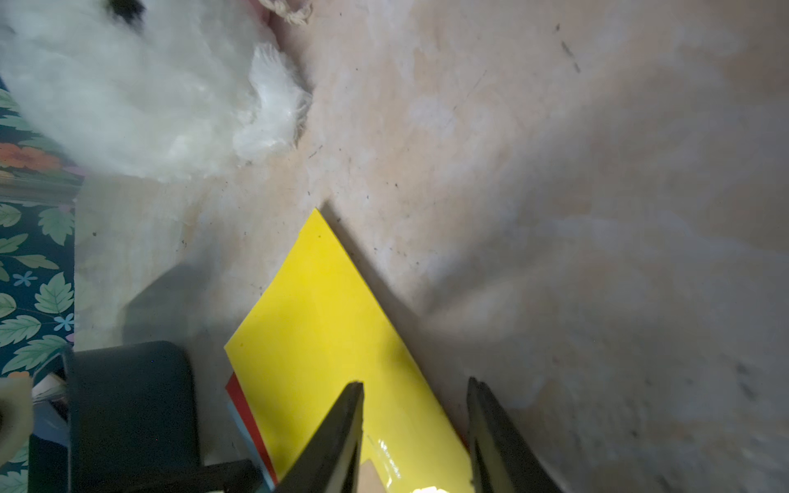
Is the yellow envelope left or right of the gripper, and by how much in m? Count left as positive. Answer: 0.047
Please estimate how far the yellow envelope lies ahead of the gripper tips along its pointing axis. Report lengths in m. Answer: 0.043
